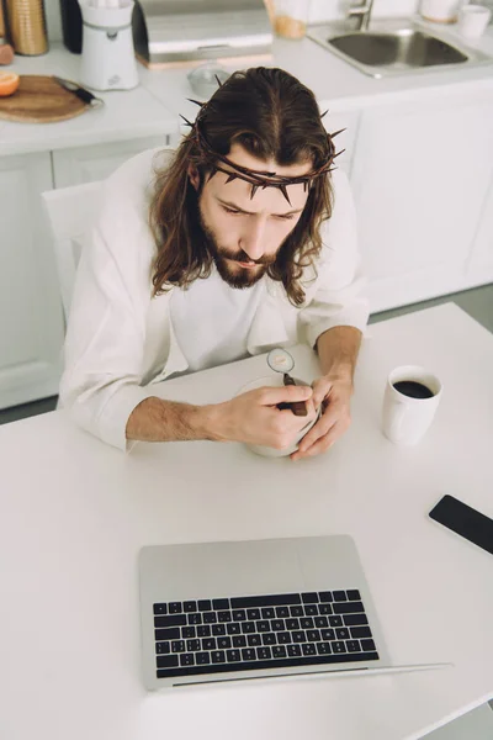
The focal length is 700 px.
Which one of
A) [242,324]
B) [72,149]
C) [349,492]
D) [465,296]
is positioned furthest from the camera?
[465,296]

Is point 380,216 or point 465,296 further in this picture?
point 465,296

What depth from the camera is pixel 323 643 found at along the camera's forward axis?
92 centimetres

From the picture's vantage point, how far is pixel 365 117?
2.20m

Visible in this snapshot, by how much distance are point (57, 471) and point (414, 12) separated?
247 centimetres

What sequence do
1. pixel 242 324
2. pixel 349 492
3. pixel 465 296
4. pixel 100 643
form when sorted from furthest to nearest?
pixel 465 296 > pixel 242 324 > pixel 349 492 > pixel 100 643

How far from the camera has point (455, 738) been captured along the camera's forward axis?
1.22 meters

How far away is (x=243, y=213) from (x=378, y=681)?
74 cm

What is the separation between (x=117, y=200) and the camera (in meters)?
1.23

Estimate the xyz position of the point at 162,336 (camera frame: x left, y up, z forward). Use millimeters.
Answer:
(169, 68, 1406)

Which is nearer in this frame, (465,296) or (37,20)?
(37,20)

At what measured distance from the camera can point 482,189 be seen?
274 cm

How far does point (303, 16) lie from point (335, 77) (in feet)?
1.17

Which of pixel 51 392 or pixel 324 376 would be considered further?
pixel 51 392

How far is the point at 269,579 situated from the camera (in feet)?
3.22

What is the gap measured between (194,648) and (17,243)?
1.40 meters

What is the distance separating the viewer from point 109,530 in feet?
3.34

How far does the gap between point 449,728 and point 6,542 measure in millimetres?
829

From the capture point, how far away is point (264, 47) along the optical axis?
7.30 ft

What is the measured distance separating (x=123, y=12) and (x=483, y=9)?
153 cm

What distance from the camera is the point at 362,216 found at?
8.18ft

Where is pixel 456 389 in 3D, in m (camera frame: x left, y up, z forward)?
(-0.39, -0.04, 1.31)

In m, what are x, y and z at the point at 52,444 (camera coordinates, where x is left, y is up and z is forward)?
(0.31, -0.12, 1.13)
